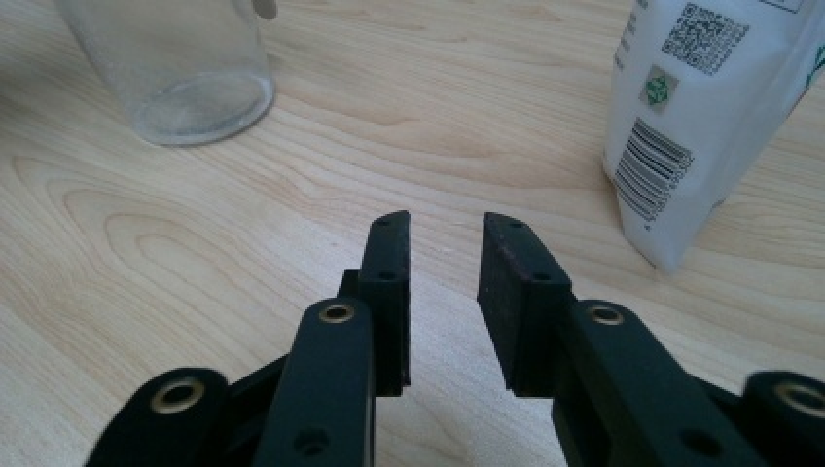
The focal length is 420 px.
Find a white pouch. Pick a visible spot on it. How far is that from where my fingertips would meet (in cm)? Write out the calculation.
Where the fingertips would meet: at (445, 265), depth ≈ 11.2 cm
White pouch: at (720, 59), depth ≈ 12.2 cm
Ahead = object depth − fingertip depth = 12.2 − 11.2 = 1.0 cm
Right of the fingertips ≈ 8.1 cm
Down from the fingertips ≈ -5.9 cm
Straight-line distance = √(ahead² + right² + down²) = √(1.0² + 8.1² + (-5.9)²) = 10.1 cm
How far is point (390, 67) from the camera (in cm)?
26.0
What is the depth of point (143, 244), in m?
0.171
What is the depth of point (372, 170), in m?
0.200
